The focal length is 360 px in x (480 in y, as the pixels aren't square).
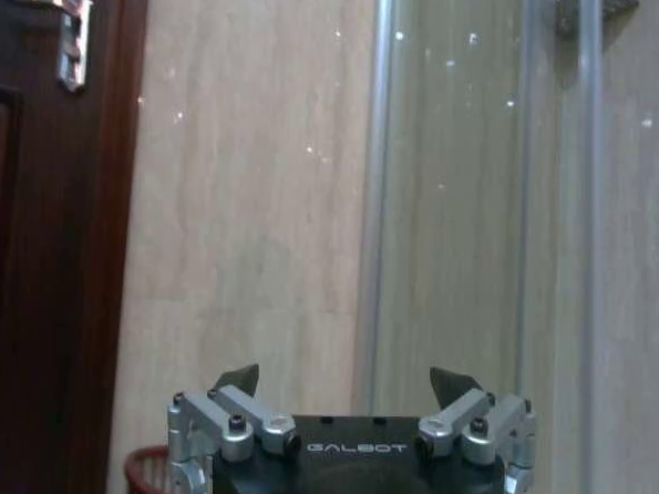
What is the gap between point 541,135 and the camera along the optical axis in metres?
1.19

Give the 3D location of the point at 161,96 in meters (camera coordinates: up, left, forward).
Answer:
(0.206, 0.308, 0.657)

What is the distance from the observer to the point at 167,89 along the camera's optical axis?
66.3cm

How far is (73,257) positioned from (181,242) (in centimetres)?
20.5

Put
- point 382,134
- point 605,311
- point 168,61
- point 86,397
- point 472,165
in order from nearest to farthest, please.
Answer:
1. point 86,397
2. point 168,61
3. point 382,134
4. point 472,165
5. point 605,311

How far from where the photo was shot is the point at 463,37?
0.93m

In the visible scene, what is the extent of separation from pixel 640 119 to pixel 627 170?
4.65 inches

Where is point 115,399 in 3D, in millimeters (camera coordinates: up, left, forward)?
(-194, 362, 597)

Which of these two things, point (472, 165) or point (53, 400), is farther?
point (472, 165)

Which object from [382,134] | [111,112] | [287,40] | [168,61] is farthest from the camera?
[382,134]

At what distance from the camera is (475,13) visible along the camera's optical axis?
94.3cm

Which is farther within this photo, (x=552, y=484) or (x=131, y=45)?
(x=552, y=484)

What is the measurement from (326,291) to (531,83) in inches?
34.88

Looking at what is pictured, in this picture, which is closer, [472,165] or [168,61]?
[168,61]

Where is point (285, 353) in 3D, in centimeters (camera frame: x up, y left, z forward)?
(-16.9, 9.3, 75.1)

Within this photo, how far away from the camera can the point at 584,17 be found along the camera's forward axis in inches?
47.29

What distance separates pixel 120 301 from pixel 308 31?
1.878 feet

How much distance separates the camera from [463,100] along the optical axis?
0.94 metres

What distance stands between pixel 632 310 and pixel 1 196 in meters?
1.54

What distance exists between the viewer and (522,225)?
112.5 cm

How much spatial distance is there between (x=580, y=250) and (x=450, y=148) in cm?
59.6

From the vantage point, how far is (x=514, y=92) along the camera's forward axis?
1126 mm

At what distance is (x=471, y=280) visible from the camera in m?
1.01
